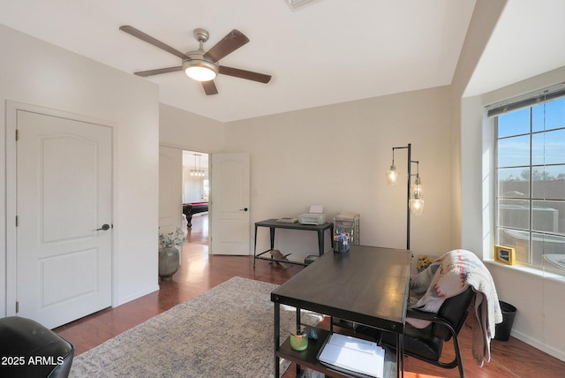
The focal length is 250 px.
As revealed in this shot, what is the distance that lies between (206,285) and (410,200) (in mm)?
2777

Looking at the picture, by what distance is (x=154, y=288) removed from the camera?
3.23 meters

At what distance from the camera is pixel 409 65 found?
2766 millimetres

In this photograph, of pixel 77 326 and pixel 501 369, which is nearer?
pixel 501 369

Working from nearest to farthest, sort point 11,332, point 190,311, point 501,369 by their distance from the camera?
point 11,332 → point 501,369 → point 190,311

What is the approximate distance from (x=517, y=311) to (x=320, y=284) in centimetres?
195

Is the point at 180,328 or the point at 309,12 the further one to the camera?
the point at 180,328

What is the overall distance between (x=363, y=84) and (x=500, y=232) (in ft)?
7.50

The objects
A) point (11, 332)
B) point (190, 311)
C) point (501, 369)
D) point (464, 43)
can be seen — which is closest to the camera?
point (11, 332)

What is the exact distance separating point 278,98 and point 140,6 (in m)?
2.22

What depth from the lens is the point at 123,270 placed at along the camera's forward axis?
2.89 metres

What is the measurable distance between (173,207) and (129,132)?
1827 millimetres

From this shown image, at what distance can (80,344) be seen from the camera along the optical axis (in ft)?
6.93

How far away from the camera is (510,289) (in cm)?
220

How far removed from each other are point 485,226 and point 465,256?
103 cm

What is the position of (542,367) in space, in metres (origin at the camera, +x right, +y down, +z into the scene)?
(1.92, 1.32, 1.82)

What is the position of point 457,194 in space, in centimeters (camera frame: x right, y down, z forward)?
(194, 6, 273)

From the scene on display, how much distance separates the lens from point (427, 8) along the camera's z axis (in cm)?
187

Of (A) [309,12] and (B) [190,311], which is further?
(B) [190,311]

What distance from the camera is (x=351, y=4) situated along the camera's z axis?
1837mm

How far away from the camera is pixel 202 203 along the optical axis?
1052 centimetres

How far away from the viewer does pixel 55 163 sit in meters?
2.34

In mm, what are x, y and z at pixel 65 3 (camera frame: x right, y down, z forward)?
(-1602, -1374, 1820)
